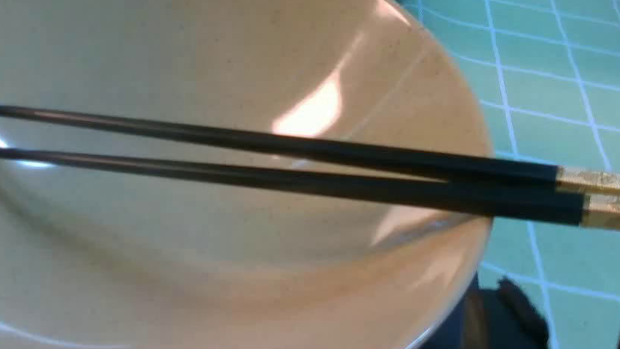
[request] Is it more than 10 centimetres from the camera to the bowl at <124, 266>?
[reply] Yes
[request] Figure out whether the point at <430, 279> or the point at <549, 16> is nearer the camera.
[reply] The point at <430, 279>
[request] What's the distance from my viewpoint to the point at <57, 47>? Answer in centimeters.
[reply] Roughly 26.2 centimetres
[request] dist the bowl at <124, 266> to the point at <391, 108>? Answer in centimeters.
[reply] Roughly 11.0 centimetres
